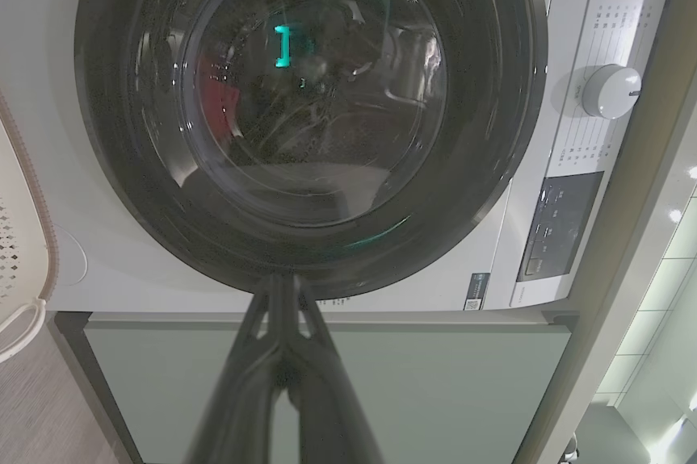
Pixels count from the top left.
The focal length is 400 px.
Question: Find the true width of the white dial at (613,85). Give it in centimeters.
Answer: Something like 5.8 centimeters.

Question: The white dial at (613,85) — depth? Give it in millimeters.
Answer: Somewhere near 415 millimeters.

